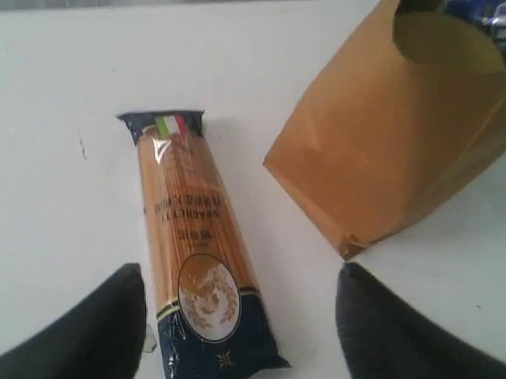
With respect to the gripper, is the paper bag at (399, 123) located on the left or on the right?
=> Right
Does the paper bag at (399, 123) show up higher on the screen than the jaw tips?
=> Yes
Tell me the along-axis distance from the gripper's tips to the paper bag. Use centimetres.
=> Approx. 13.0cm
